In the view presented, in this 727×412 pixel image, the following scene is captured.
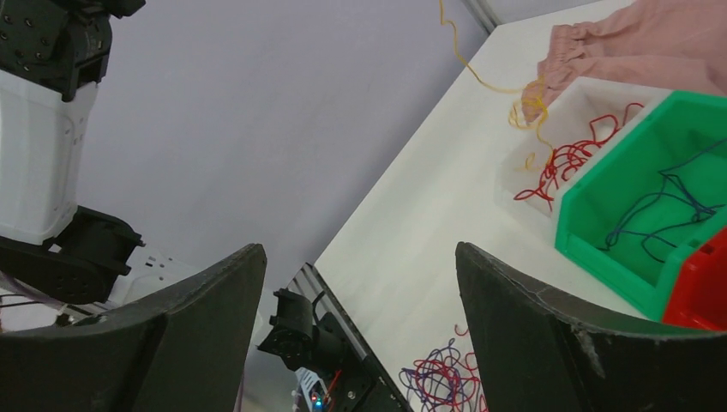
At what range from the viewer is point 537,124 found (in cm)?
46.3

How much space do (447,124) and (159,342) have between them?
0.76 metres

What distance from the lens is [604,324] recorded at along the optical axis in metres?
0.07

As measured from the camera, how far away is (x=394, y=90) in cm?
85.3

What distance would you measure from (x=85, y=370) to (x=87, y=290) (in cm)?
42.9

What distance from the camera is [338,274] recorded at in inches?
29.31

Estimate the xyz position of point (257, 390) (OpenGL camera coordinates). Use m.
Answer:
(-0.200, -0.351, -0.709)

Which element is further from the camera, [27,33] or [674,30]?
[674,30]

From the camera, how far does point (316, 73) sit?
30.59 inches

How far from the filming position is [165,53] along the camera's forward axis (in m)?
0.67

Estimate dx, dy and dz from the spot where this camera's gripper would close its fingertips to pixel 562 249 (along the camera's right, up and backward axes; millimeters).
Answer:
(213, -27, -238)

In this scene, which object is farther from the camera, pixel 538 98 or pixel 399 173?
pixel 399 173

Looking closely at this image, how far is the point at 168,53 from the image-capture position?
2.192 feet

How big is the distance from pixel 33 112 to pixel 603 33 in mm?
694

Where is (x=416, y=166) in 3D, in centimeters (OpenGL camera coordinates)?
(11.3, 8.6, -76.8)

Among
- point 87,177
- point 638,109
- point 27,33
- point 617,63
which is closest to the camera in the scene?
point 27,33

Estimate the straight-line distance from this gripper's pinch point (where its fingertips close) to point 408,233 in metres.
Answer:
0.51

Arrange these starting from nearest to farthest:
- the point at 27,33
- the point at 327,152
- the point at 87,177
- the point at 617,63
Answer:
the point at 27,33
the point at 617,63
the point at 87,177
the point at 327,152

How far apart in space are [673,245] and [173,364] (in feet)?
1.34

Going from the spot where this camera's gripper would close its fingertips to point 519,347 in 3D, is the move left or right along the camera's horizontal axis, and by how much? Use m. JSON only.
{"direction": "right", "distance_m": 0.040}

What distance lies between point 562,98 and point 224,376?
49.0 centimetres

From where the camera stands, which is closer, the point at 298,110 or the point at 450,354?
the point at 450,354

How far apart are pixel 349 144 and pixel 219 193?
0.30m

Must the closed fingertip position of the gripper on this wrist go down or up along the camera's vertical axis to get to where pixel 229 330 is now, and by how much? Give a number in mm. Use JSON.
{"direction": "down", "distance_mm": 19}

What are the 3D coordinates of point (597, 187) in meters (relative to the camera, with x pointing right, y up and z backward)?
(0.235, 0.020, -0.366)

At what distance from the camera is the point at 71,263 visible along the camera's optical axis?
14.95 inches

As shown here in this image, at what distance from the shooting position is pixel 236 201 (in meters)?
0.78
